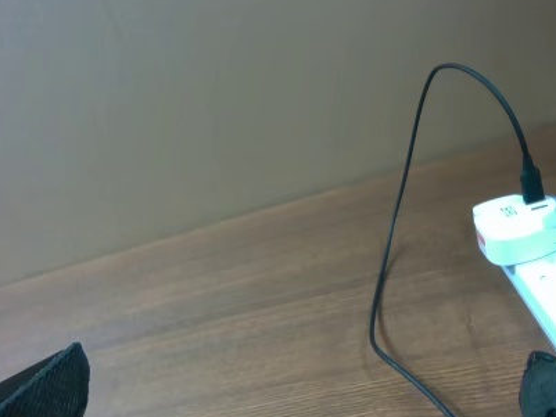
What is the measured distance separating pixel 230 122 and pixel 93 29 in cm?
19.9

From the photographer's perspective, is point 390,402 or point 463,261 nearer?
point 390,402

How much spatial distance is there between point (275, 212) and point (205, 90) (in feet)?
0.609

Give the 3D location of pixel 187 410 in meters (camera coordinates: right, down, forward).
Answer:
(-0.070, 0.159, 0.356)

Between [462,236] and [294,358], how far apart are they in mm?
202

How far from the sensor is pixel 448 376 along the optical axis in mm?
296

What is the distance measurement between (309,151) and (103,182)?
299 millimetres

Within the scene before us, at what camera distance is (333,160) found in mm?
619

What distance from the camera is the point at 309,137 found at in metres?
0.607

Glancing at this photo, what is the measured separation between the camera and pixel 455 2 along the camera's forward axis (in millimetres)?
519

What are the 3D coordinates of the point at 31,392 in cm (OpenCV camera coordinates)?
(-4.2, 3.1, 7.8)

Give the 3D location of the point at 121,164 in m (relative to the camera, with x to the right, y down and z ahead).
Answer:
(-0.218, -0.062, 0.642)

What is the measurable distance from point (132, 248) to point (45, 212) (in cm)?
13.7

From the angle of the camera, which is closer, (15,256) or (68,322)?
(68,322)

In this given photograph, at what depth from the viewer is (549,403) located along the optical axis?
0.266ft

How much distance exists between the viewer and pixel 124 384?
414mm

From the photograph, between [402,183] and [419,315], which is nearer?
[419,315]

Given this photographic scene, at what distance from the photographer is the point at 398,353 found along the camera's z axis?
32.9 centimetres

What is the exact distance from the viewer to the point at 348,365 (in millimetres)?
338

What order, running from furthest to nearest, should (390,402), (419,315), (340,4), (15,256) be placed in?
(15,256) > (340,4) > (419,315) > (390,402)

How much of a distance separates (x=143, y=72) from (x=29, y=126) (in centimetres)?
18.1

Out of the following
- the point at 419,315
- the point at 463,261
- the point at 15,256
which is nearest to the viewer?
the point at 419,315

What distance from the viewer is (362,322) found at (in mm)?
373
